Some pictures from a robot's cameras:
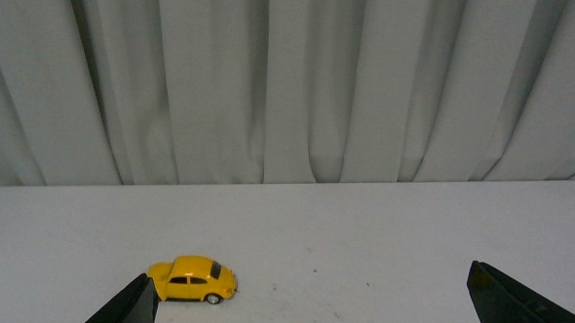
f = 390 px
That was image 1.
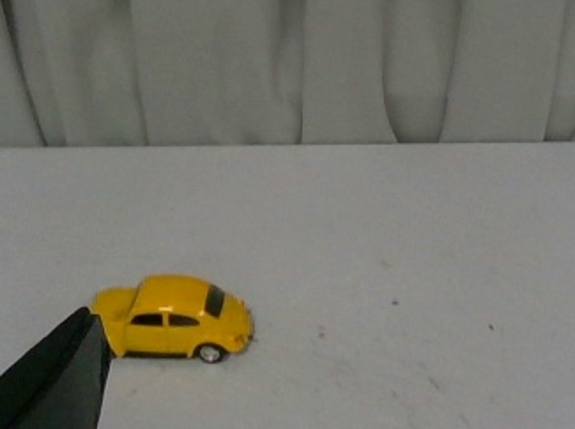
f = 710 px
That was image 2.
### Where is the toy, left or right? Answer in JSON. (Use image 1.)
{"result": "left"}

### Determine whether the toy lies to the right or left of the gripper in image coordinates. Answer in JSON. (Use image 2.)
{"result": "left"}

